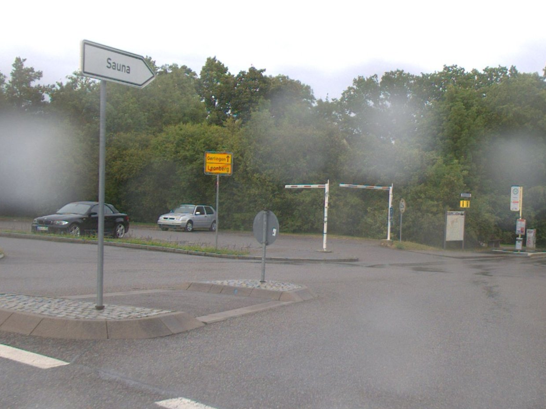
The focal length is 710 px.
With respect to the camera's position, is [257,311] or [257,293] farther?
[257,293]

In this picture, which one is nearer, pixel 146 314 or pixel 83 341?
pixel 83 341

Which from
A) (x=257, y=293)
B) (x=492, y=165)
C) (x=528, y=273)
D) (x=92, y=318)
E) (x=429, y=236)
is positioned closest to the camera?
(x=92, y=318)

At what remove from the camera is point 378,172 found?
40433 mm

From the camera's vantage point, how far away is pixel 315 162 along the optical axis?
42897 mm

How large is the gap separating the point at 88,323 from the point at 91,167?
3991 cm

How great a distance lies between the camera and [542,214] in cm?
5694

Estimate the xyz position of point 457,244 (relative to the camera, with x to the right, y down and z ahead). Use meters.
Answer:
(10.36, 2.17, 39.58)

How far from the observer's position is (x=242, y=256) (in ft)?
72.1

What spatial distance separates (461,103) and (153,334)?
53.6 metres

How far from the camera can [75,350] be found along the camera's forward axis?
6.50 metres

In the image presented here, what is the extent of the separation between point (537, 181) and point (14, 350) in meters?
56.1

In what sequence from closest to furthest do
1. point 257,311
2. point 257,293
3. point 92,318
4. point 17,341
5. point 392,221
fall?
point 17,341 → point 92,318 → point 257,311 → point 257,293 → point 392,221

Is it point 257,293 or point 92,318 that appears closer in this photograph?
point 92,318

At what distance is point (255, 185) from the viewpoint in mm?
41068

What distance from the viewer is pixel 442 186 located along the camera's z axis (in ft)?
132

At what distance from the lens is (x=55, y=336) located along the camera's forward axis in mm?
6874

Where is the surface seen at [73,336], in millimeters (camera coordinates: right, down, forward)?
(-1878, 1187, 6938)

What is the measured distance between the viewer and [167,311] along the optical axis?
7.76 m

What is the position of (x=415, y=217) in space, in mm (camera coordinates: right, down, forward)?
(7828, 691, 38670)

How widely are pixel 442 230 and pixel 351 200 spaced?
537 cm

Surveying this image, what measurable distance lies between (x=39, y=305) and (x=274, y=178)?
3438 cm

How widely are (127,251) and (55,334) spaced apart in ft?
42.4
